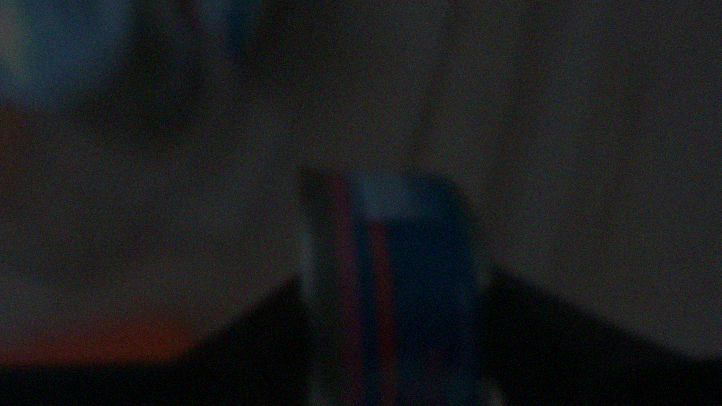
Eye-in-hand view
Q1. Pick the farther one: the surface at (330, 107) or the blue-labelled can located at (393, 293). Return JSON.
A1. {"result": "surface at (330, 107)"}

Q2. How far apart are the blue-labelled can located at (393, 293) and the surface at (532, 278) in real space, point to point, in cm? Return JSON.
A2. {"result_cm": 16.7}

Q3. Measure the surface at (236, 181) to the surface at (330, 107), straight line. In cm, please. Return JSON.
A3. {"result_cm": 7.1}

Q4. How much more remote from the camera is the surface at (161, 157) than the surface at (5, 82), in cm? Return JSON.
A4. {"result_cm": 6.5}

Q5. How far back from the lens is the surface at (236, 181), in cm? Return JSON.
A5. {"result_cm": 22.9}

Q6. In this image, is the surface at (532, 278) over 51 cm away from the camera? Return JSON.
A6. {"result": false}

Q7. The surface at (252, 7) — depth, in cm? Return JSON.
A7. {"result_cm": 24.1}

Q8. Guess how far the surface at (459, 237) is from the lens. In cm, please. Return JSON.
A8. {"result_cm": 8.6}

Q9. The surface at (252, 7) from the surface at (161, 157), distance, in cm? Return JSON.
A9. {"result_cm": 10.8}

